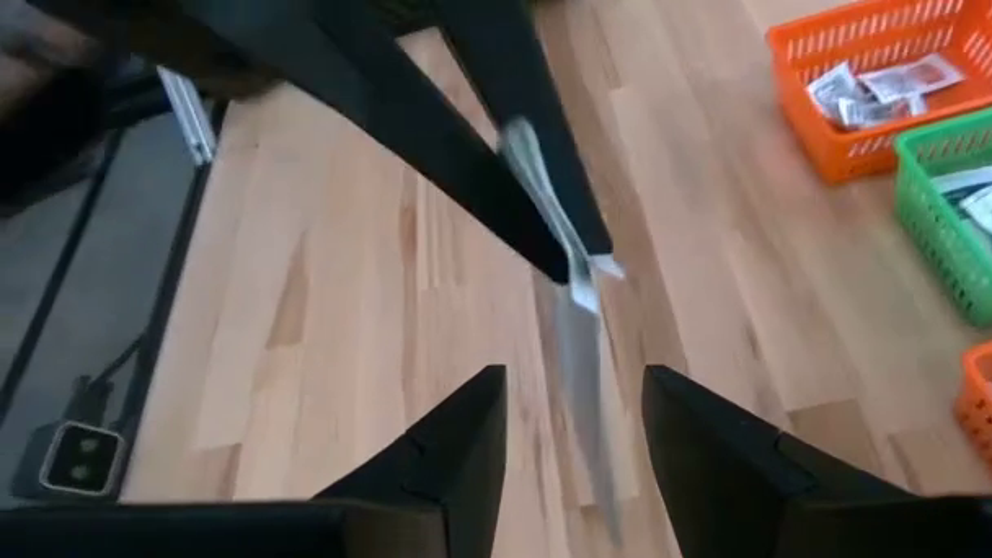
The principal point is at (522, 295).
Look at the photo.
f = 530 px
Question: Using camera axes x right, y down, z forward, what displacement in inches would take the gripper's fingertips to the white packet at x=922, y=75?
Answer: [10.5, -6.8, 10.3]

